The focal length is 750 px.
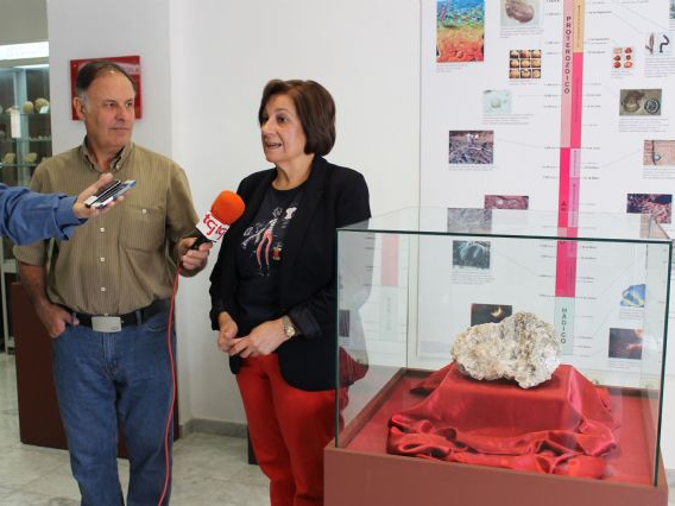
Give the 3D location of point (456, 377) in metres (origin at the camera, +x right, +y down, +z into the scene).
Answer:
(0.26, 0.27, 1.64)

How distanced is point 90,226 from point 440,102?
1.77 metres

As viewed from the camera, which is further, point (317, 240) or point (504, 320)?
point (317, 240)

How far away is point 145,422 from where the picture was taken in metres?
2.55

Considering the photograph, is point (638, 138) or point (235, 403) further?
point (235, 403)

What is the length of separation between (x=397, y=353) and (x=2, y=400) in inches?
156

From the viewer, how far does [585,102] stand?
3.33 m

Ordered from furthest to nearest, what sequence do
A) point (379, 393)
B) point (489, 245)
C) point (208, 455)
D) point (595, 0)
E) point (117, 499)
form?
point (208, 455)
point (595, 0)
point (117, 499)
point (379, 393)
point (489, 245)

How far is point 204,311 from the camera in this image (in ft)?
13.4

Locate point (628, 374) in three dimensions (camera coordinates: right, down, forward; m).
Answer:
(0.59, 0.25, 1.52)

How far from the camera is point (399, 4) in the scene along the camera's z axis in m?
3.52

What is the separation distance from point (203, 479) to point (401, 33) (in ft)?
7.63

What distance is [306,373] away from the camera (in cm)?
207

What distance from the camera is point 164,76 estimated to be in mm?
3855

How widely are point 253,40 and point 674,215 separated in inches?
85.2

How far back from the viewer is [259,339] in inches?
79.9

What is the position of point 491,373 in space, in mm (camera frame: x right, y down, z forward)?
(330, 259, 1618)

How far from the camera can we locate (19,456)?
12.7 feet

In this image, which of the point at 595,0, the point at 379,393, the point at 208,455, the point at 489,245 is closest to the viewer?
the point at 489,245

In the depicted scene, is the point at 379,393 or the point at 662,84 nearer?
the point at 379,393

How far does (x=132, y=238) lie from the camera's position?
2484 millimetres

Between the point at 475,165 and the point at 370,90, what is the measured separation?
63 centimetres

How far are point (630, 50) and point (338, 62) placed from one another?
52.2 inches
